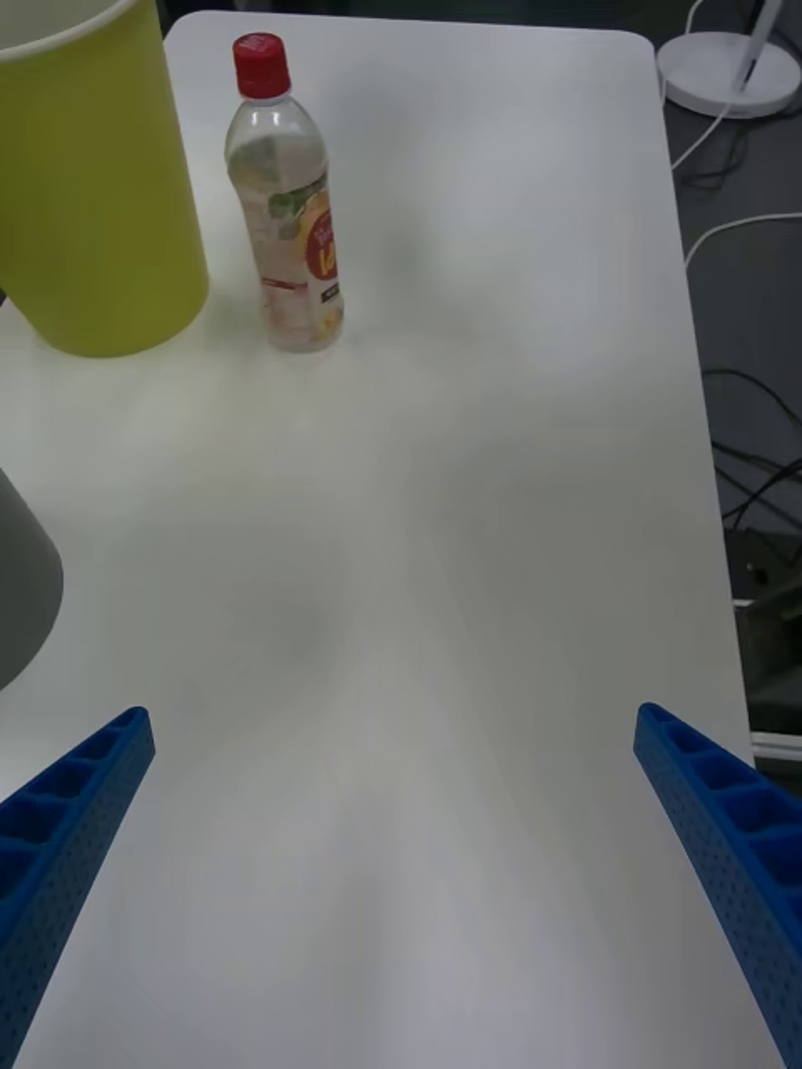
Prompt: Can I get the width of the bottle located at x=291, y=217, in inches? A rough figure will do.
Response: ~2 inches

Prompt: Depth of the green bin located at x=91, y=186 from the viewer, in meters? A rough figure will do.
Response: ~0.42 meters

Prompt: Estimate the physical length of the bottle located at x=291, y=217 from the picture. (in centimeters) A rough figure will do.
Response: ~21 centimeters

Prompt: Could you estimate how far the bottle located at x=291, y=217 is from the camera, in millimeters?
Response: ~433 millimeters

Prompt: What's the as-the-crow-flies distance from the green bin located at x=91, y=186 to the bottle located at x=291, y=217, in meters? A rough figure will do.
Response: ~0.13 meters

